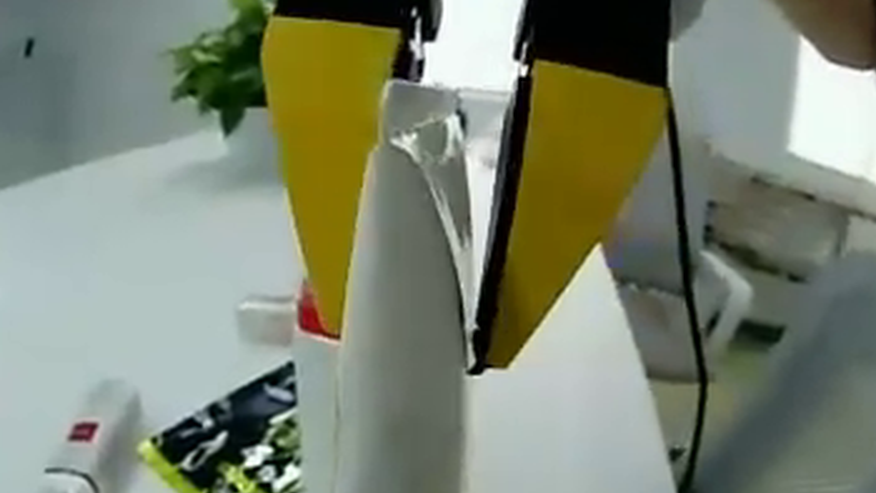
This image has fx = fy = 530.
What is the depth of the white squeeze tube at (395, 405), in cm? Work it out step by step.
Actual size ≈ 2.0 cm
Edge pixels: (338, 402), (463, 409)
Apparent size = √((463 - 338)² + (409 - 402)²) = 125 px
Depth = focal length × actual size / apparent size = 530 × 2.0 / 125 = 8.5 cm
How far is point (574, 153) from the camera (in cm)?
6.8
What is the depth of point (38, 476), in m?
0.24
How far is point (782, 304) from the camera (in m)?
1.83
